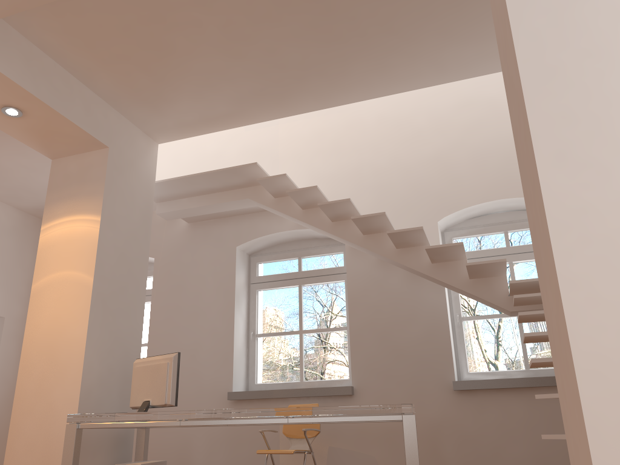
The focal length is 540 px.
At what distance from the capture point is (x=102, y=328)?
14.3 ft

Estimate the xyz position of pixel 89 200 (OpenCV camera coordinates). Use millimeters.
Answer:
(-1887, -273, 4605)

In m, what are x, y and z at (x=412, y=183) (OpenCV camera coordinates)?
(1.09, -0.52, 5.76)

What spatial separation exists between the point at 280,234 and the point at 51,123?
2.68 m

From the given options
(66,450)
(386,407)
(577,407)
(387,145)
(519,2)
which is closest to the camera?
(577,407)

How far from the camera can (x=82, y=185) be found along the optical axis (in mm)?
4689

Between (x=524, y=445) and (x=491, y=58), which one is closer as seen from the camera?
(x=491, y=58)

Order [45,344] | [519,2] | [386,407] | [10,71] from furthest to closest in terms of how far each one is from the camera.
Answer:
[45,344] → [10,71] → [386,407] → [519,2]

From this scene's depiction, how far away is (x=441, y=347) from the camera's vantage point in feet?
16.8

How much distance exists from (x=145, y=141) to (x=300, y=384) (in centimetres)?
300

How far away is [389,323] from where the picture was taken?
17.6ft

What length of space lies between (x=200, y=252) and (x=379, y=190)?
2233mm

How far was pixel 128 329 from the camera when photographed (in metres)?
4.65

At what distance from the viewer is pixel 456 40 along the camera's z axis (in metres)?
4.11

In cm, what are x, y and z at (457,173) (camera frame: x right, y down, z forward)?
(154, -62, 562)

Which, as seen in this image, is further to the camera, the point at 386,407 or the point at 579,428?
the point at 386,407

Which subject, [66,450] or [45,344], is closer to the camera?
[66,450]

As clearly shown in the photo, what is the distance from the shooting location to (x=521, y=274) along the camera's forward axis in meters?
7.11

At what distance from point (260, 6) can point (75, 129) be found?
6.15ft

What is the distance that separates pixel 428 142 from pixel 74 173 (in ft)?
11.8

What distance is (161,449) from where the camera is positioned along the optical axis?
18.8 feet

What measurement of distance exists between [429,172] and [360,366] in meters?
2.15

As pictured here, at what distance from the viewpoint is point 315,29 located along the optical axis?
156 inches
